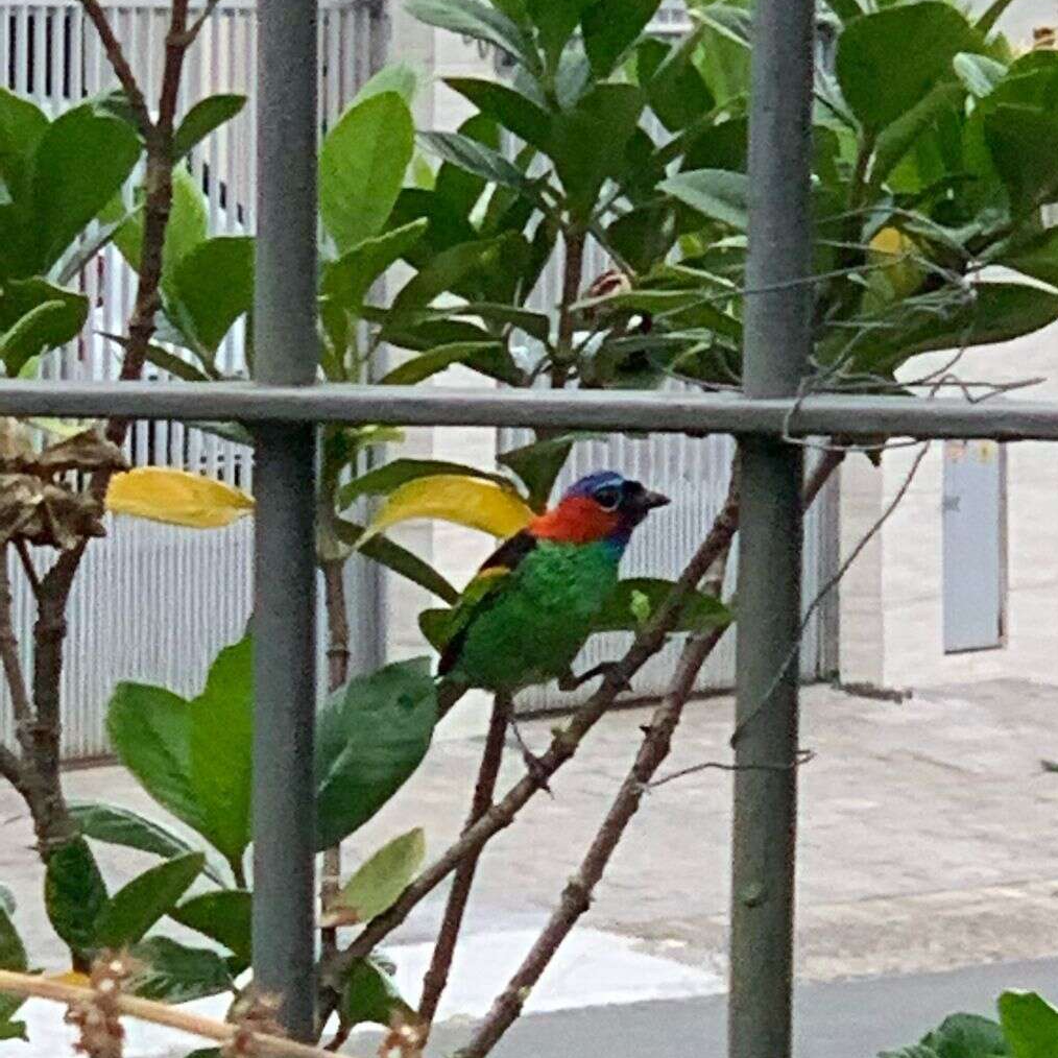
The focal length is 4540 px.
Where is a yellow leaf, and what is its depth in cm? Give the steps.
Location: (453, 505)
Edges: (380, 509), (531, 508)
Apparent size = sqrt((531 - 380)^2 + (509 - 508)^2) = 151 px
Physical size ≈ 5.3 cm
Distance from the camera = focal length * physical size / apparent size = 4540 * 5.3 / 151 = 159.4 cm
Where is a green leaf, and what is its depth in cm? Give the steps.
Location: (224, 751)
Edges: (225, 648), (227, 860)
Apparent size = sqrt((227 - 225)^2 + (860 - 648)^2) = 212 px
Physical size ≈ 6.8 cm
Distance from the camera = focal length * physical size / apparent size = 4540 * 6.8 / 212 = 145.6 cm
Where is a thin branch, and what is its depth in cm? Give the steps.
Location: (539, 765)
Edges: (325, 1006), (735, 500)
Apparent size = sqrt((735 - 325)^2 + (1006 - 500)^2) = 651 px
Physical size ≈ 22.2 cm
Distance from the camera = focal length * physical size / apparent size = 4540 * 22.2 / 651 = 154.8 cm
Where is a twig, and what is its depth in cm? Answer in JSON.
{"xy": [447, 931], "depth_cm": 159.3}
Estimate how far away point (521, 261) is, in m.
1.596
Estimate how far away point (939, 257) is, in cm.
151.5
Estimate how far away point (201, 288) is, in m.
1.527
